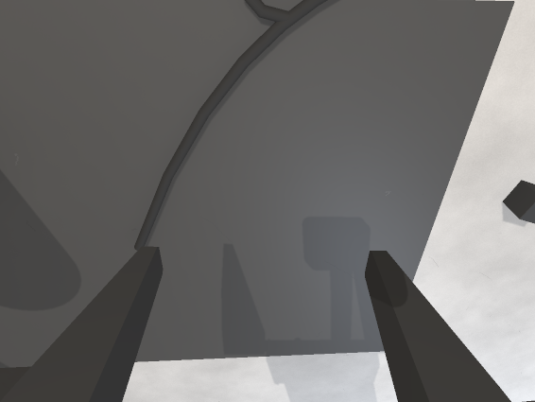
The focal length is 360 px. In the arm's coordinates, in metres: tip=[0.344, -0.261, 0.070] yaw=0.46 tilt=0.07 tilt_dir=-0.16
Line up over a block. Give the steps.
Block: at (531, 202)
Spot straight below the gripper: (259, 149)
Gap right in the image ≈ 0.171 m
Gap up in the image ≈ -0.029 m
Image right, in the arm's axes = (cos(yaw), sin(yaw)) = (cos(0.46), sin(0.46)) = (0.896, 0.444)
Image up, in the arm's axes = (-sin(yaw), cos(yaw)) = (-0.444, 0.896)
Move = gap right × image right + gap up × image up = 0.171 × (0.896, 0.444) + (-0.029) × (-0.444, 0.896) = (0.166, 0.050) m
New position = tip + move = (0.344, -0.261) + (0.166, 0.050) = (0.510, -0.211) m
Length of the move = √(0.166² + 0.050²) = 0.173 m
Lined up before moving (within 0.02 m)? 0.173 ≥ 0.02, so no
